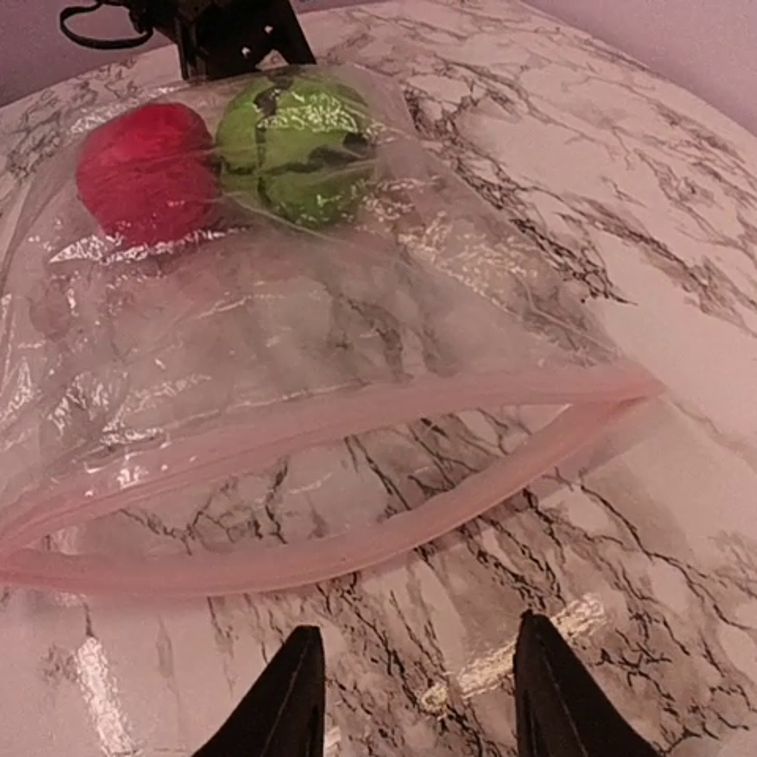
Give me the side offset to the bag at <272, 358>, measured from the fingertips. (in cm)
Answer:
left 5.6 centimetres
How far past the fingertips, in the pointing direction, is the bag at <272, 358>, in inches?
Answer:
about 5.5 inches
